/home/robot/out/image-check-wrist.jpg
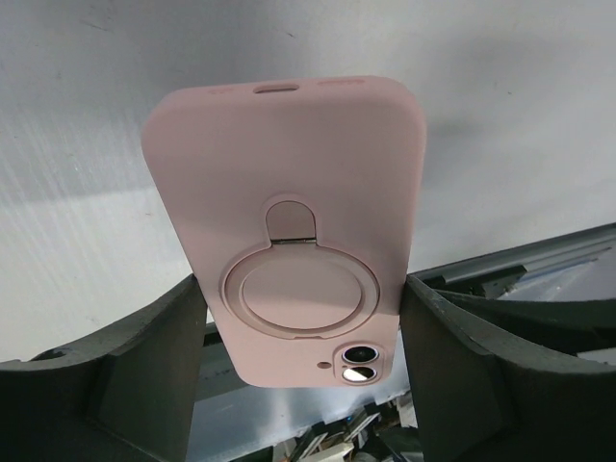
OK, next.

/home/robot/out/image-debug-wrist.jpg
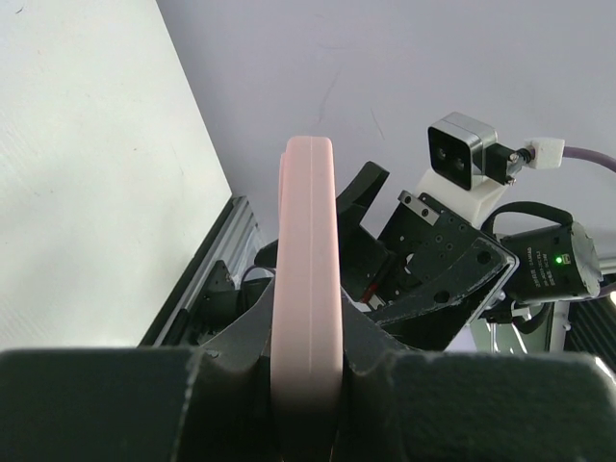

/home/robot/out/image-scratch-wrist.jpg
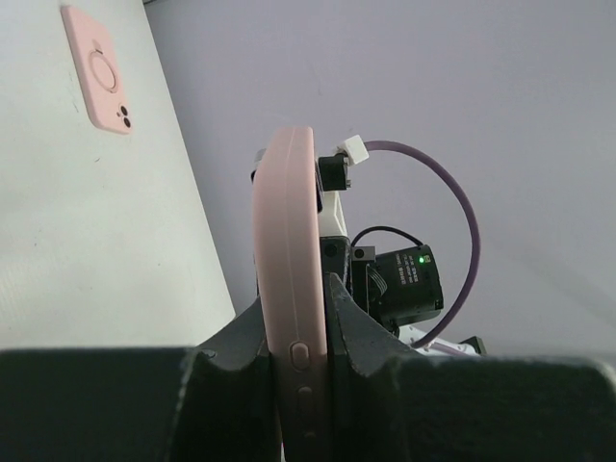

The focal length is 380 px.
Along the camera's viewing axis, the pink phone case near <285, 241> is 0.074 meters out.
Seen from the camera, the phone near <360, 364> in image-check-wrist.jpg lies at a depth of 0.158 meters.
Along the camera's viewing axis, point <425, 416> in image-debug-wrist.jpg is 0.034 meters out.
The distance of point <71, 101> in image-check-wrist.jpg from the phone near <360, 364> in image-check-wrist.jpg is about 0.149 meters.
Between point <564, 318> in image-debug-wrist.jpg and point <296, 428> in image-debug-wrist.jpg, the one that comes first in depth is point <296, 428> in image-debug-wrist.jpg.
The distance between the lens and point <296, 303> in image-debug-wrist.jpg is 0.077 meters.
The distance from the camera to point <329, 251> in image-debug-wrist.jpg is 0.086 meters.
